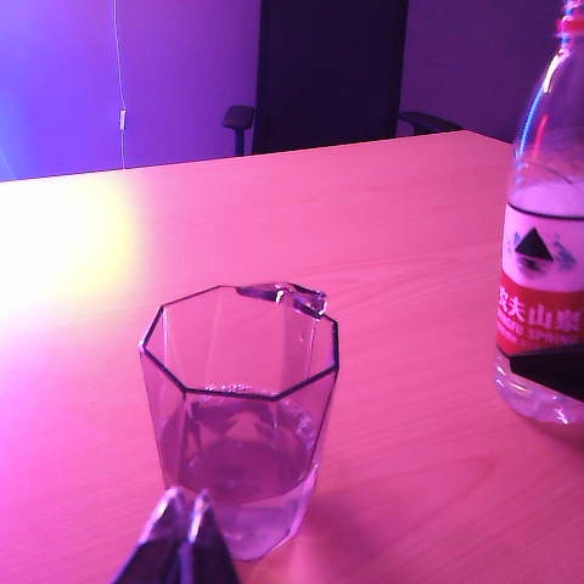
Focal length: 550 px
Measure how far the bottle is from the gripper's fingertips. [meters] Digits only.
0.245

